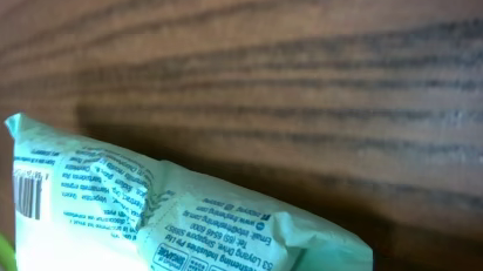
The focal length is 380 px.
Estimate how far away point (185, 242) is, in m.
0.080
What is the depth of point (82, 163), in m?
0.101
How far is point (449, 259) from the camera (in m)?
0.077
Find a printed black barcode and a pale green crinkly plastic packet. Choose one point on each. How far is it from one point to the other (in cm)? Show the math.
Printed black barcode: at (28, 183), depth ~ 10.7 cm
Pale green crinkly plastic packet: at (143, 234), depth ~ 8.7 cm
Difference in the image plane ~ 3.8 cm
Depth difference = 10.7 - 8.7 = 2.0 cm
Distance = sqrt(difference in the image plane**2 + depth difference**2) = sqrt(3.8**2 + 2.0**2) = 4.3 cm
